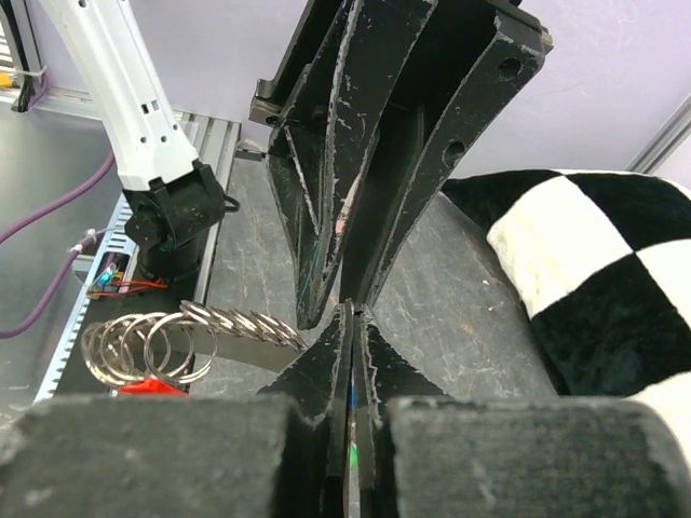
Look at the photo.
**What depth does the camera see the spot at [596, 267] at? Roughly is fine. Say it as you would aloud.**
fifty-four centimetres

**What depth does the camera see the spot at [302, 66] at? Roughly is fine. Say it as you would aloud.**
eighteen centimetres

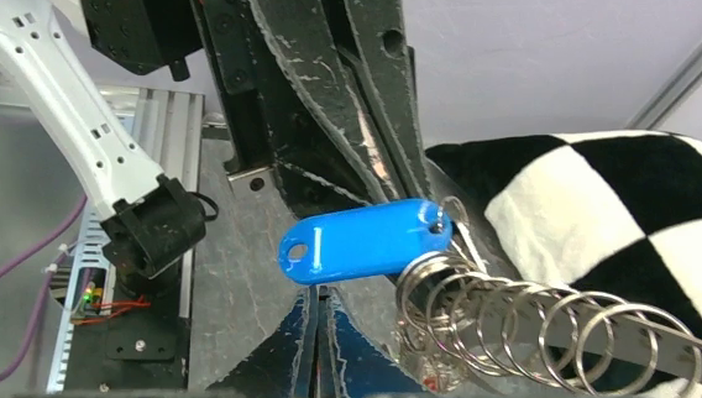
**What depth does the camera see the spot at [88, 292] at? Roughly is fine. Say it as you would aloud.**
fifty-five centimetres

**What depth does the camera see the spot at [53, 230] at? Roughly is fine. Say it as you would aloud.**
fifty-nine centimetres

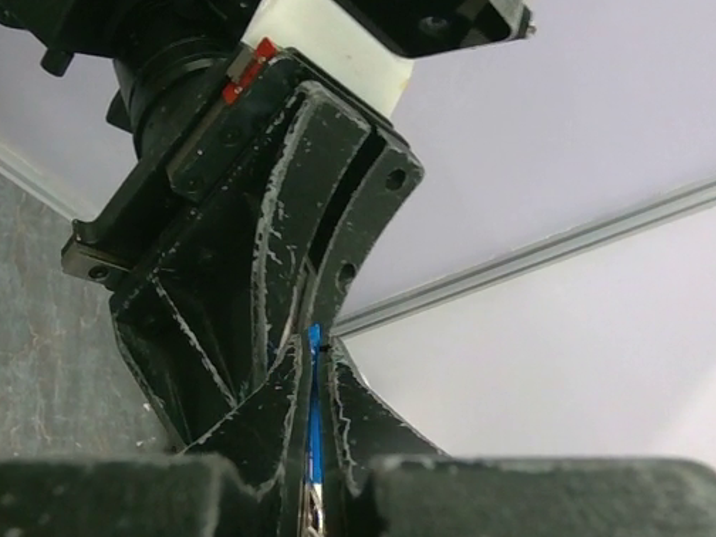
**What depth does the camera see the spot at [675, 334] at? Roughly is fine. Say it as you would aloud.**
eighty-two centimetres

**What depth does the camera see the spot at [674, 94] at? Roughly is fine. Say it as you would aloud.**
seventy-six centimetres

